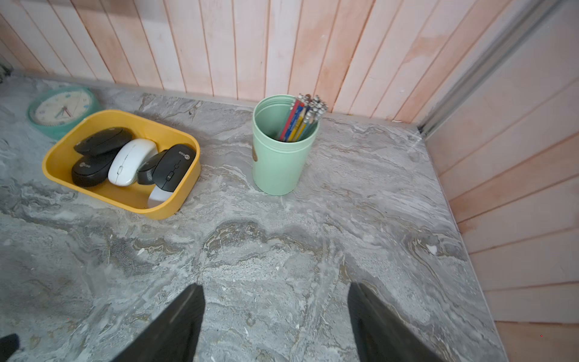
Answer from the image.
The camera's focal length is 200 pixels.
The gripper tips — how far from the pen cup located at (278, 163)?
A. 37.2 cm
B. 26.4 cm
B.

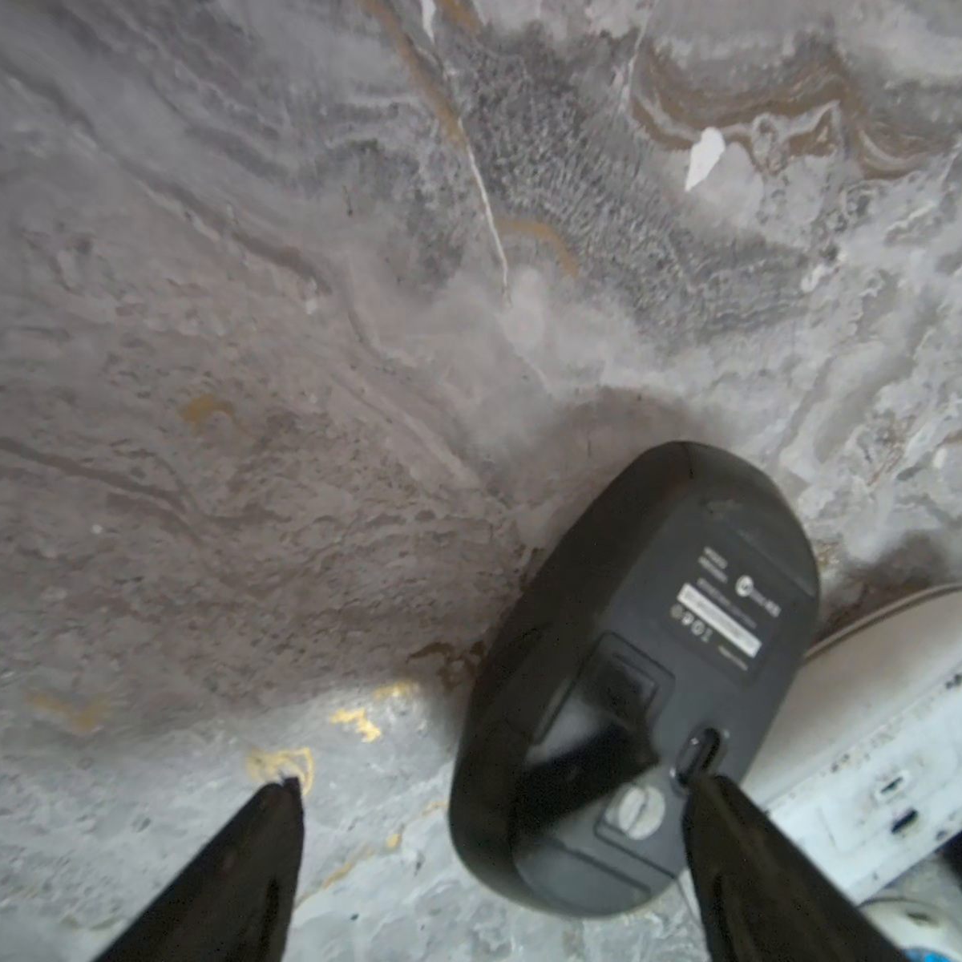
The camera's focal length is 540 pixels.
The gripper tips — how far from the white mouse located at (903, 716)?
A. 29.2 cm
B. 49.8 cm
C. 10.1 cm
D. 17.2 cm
C.

